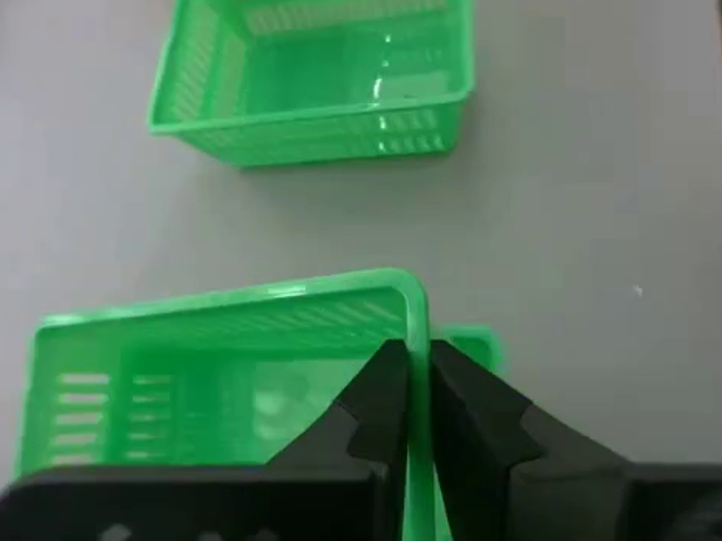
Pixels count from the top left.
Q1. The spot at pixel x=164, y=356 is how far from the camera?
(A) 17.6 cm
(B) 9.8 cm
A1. (A) 17.6 cm

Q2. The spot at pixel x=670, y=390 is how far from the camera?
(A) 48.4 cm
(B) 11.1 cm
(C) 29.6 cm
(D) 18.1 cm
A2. (D) 18.1 cm

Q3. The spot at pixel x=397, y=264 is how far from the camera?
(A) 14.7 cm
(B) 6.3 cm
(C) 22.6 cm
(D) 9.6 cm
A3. (C) 22.6 cm

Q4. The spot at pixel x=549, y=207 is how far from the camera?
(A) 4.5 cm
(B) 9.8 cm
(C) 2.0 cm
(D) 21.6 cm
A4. (D) 21.6 cm

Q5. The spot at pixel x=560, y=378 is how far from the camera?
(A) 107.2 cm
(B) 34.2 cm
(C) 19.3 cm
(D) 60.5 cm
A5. (C) 19.3 cm

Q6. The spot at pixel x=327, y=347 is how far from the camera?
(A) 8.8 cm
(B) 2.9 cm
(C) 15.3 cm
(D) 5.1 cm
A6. (C) 15.3 cm

